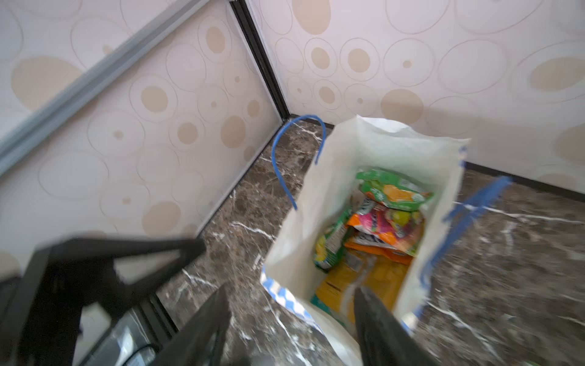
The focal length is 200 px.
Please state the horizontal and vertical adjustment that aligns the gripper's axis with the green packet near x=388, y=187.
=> 17.7 centimeters to the right, then 9.0 centimeters down.
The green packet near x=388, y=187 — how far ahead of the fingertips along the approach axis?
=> Approx. 27.3 centimeters.
